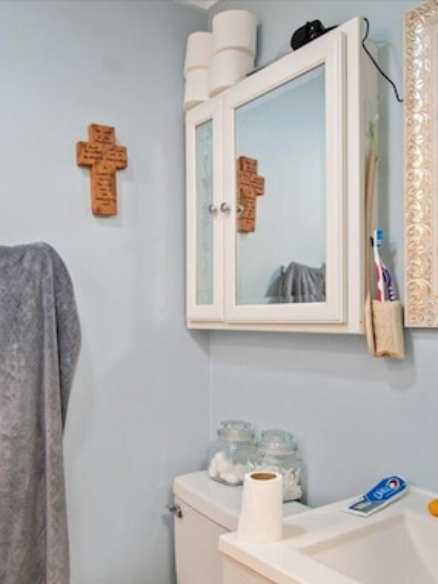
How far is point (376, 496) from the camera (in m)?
1.065
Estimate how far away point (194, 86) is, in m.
1.513
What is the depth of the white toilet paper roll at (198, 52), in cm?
150.6
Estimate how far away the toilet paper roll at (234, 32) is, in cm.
141.5
